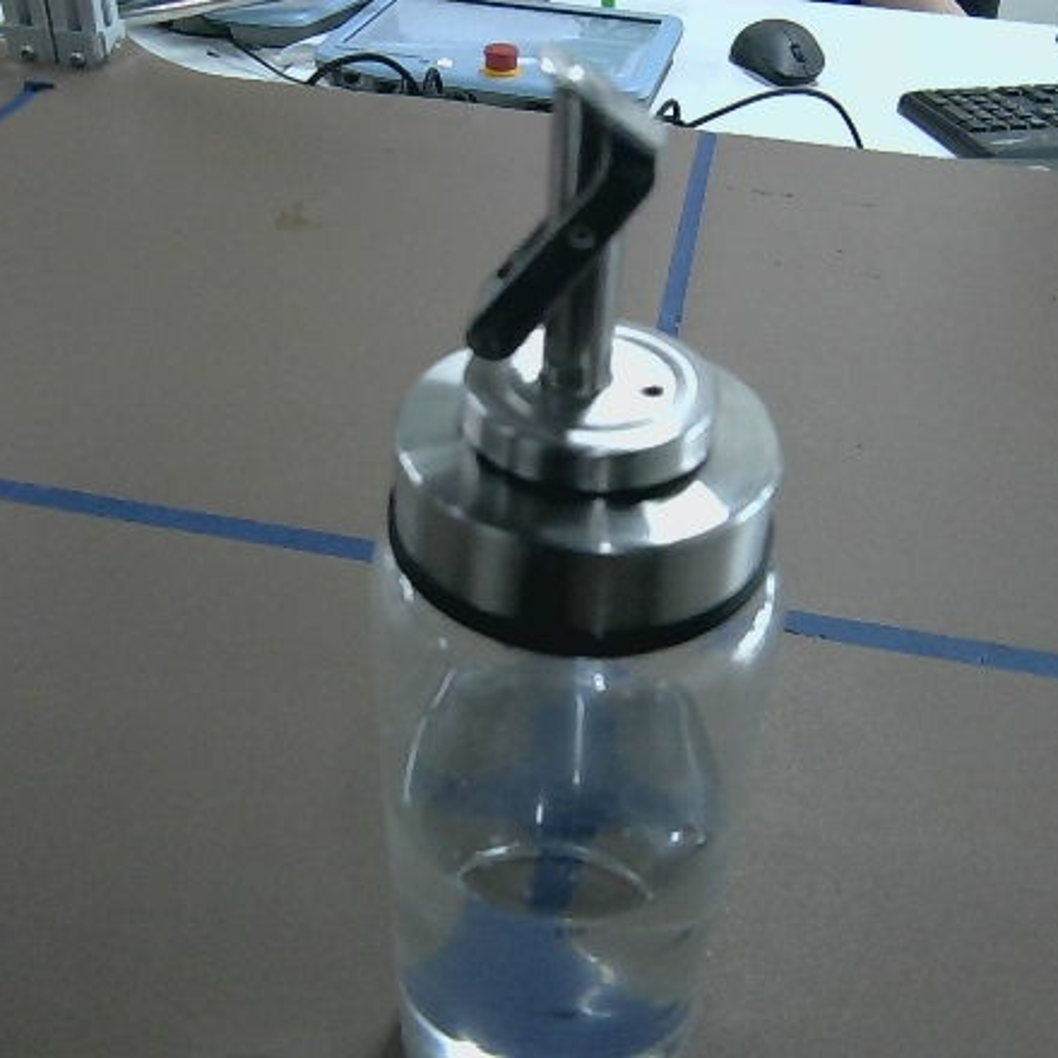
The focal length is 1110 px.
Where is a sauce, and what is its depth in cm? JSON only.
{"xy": [551, 926], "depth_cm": 16.8}
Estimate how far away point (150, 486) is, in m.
0.390
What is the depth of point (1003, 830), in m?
0.295
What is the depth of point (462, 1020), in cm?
19.2
